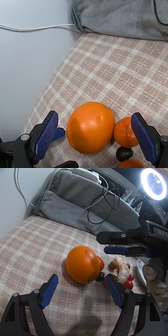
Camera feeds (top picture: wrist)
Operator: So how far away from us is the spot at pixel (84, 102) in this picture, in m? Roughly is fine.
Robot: Roughly 0.22 m.
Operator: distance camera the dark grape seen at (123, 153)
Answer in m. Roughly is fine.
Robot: Roughly 0.13 m.
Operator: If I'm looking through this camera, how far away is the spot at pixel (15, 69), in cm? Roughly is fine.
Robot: Roughly 27 cm.
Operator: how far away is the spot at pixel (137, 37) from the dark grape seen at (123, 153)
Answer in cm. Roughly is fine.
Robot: Roughly 20 cm.
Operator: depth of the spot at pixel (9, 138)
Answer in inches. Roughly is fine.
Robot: Roughly 13 in.
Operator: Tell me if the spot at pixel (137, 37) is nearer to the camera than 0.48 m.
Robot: Yes.
